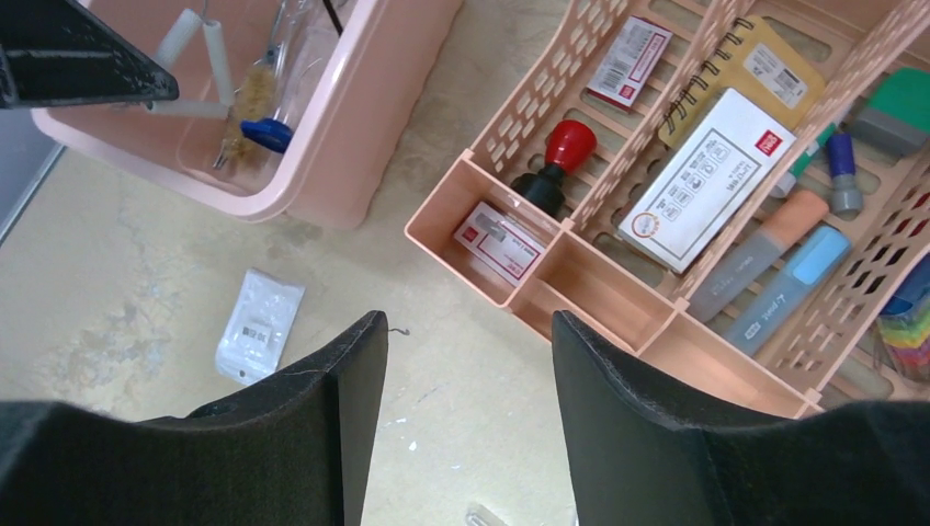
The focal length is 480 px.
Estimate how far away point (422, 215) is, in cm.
31.5
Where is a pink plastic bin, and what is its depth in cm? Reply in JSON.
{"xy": [320, 185], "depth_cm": 30.6}
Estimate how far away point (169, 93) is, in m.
0.274
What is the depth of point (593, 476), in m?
0.097
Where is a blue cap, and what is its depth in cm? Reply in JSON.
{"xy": [825, 249], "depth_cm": 31.6}
